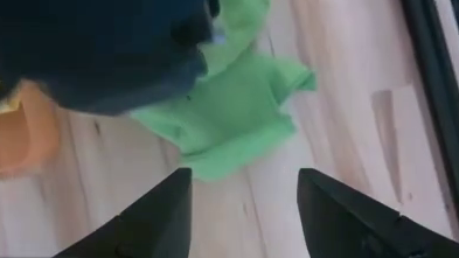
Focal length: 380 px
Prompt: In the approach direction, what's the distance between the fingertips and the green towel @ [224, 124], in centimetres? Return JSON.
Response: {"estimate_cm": 21.5}

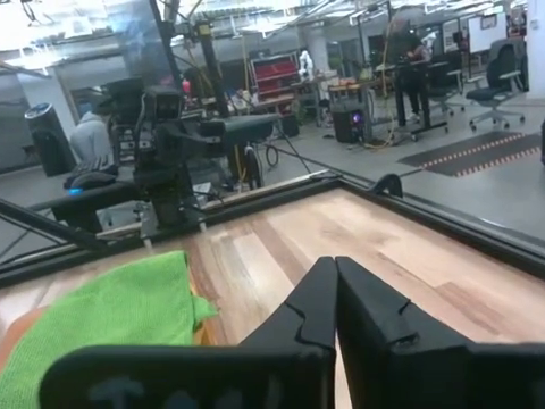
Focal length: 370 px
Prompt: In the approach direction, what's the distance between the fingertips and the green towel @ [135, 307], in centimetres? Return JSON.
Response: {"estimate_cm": 18.0}

